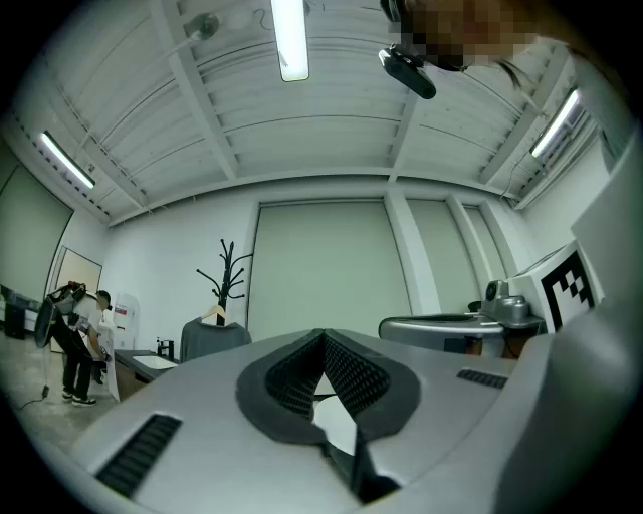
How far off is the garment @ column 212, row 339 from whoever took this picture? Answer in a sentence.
The camera sees the garment @ column 212, row 339 at a depth of 0.70 m.
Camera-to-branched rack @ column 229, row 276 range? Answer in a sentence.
From where the picture was taken, the branched rack @ column 229, row 276 is about 0.96 m away.
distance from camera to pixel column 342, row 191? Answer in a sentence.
In this image, the depth of pixel column 342, row 191 is roughly 1.75 m.
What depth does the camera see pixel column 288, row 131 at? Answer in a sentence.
Pixel column 288, row 131 appears at a camera distance of 1.30 m.
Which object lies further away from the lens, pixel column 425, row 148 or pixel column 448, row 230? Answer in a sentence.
Of the two, pixel column 425, row 148 and pixel column 448, row 230, the farther is pixel column 448, row 230.
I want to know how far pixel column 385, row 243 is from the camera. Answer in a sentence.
In this image, the depth of pixel column 385, row 243 is roughly 1.61 m.
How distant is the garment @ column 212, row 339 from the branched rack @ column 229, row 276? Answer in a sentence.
From the branched rack @ column 229, row 276 to the garment @ column 212, row 339 it is 0.43 m.
